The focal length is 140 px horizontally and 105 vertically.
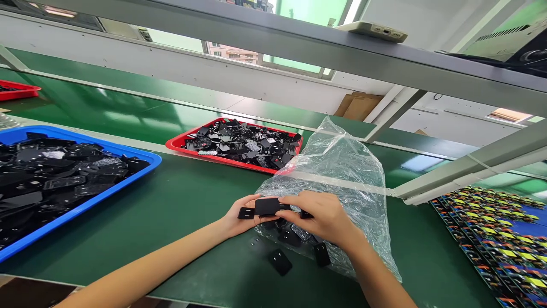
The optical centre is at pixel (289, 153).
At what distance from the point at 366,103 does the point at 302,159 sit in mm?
1870

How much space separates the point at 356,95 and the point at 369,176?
76.99 inches

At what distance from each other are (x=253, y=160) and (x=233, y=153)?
81 millimetres

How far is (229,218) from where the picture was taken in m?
0.284

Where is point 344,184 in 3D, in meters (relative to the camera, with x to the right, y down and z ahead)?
(0.196, 0.146, 0.495)

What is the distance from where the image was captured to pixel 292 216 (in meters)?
0.189

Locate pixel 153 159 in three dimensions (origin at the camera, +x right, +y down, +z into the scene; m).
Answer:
(-0.389, 0.025, 0.397)

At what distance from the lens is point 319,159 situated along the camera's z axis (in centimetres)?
45.3

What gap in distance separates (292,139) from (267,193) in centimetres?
36.8

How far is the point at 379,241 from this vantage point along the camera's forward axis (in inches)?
12.41

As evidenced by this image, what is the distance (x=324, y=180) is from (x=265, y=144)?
27.5 cm

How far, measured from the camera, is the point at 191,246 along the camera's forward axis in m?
0.257

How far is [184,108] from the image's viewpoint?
2551mm

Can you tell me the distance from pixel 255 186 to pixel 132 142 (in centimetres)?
47.0

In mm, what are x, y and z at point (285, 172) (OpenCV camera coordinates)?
(-13, 84, 447)

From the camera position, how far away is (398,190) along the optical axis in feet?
1.693

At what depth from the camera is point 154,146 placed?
45.6 cm

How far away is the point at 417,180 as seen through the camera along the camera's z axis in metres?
0.477
